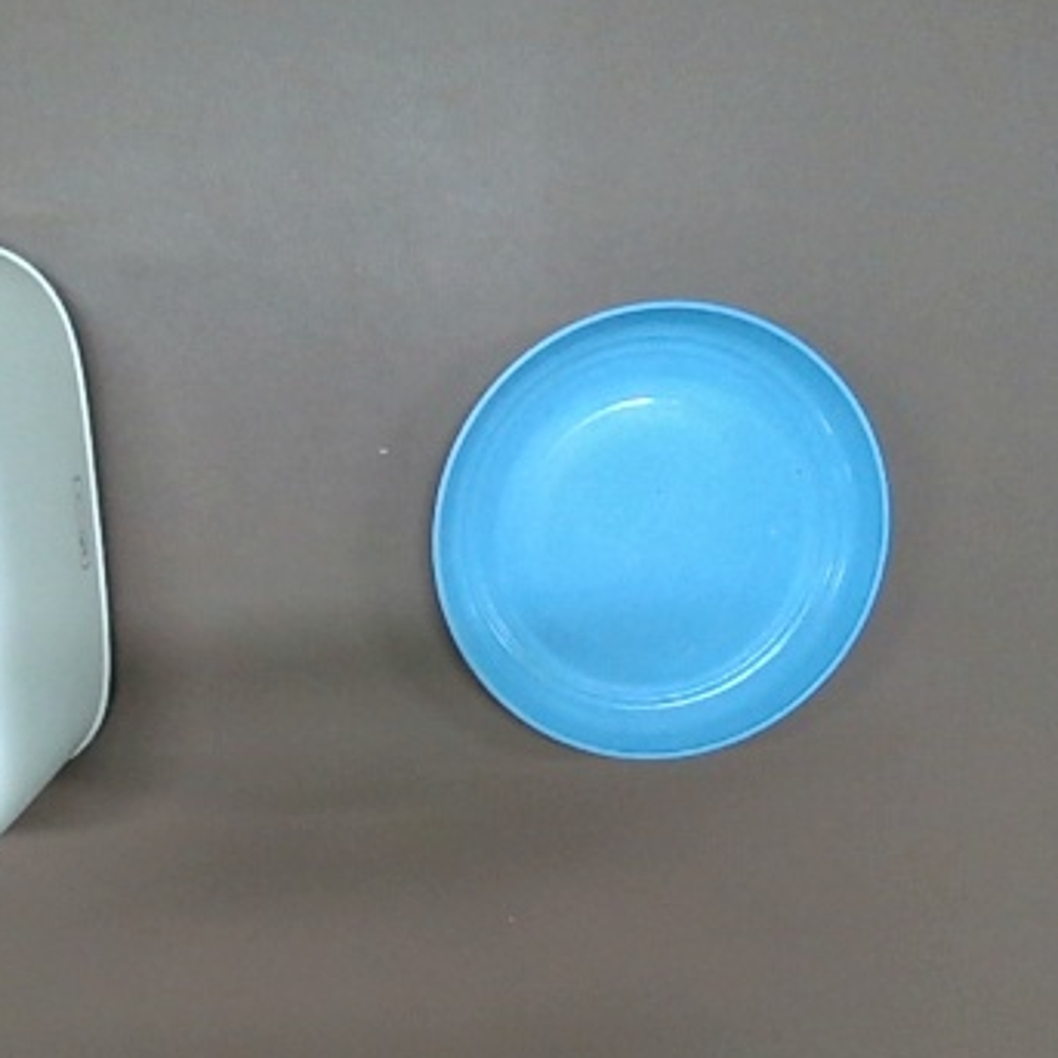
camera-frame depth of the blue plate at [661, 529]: 0.533 m.
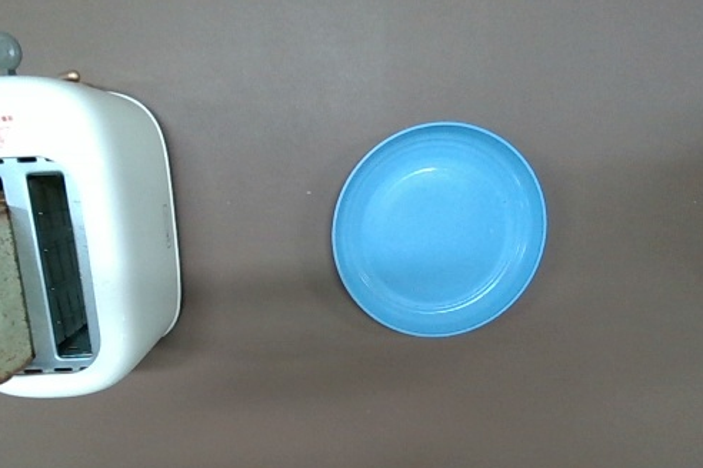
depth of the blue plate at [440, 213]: 0.522 m.
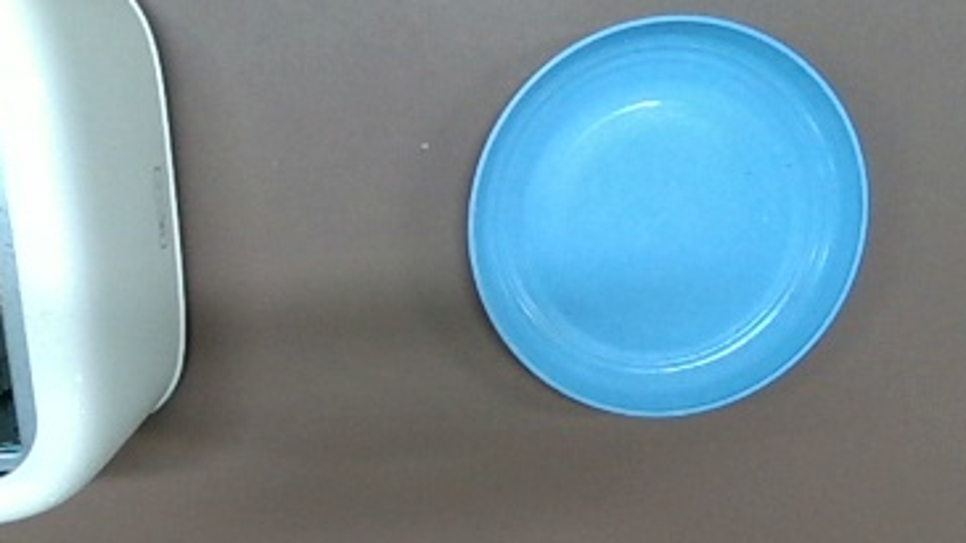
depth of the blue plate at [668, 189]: 0.520 m.
